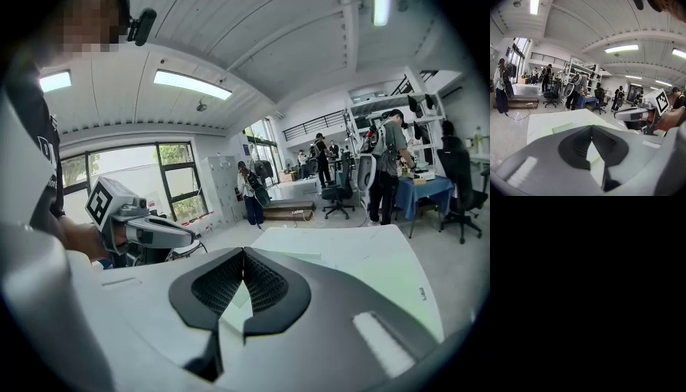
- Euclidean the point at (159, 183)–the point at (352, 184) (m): 5.13
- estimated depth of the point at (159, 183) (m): 2.39
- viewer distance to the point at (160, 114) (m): 1.80
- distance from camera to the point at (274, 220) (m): 2.56
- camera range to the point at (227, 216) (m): 2.90
